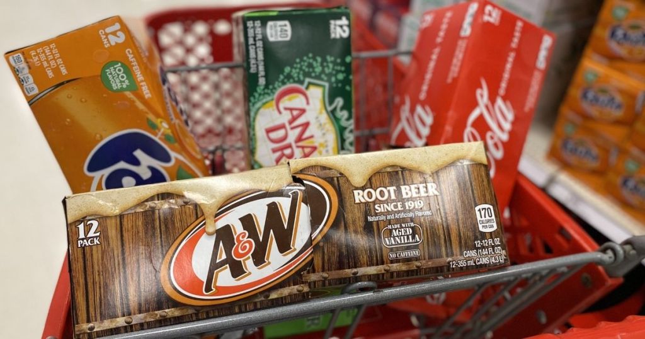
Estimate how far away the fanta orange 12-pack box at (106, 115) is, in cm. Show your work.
Edge pixels: (71, 31), (140, 185)
True size ~ 23.6 cm
Size in the image = sqrt((140 - 71)**2 + (185 - 31)**2) = 169 px
Focal length ~ 460 px
Distance = focal length * true size / size in the image = 460 * 23.6 / 169 = 64.2 cm
